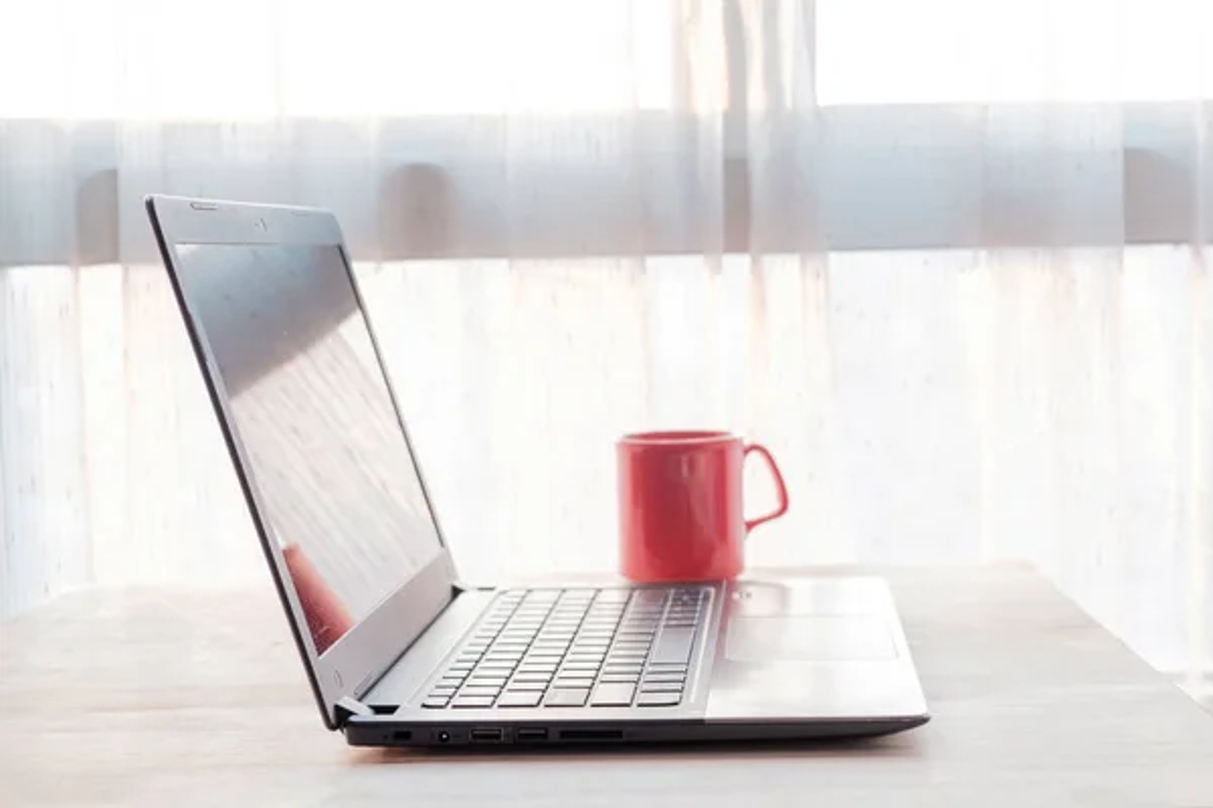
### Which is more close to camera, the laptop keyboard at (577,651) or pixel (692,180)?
The laptop keyboard at (577,651) is in front.

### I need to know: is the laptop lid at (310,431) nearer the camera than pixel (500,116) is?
Yes

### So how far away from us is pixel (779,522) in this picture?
Close to 164.7 centimetres.

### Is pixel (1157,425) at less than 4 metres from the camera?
Yes

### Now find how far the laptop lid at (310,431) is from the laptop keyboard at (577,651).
I get 15.7 centimetres.

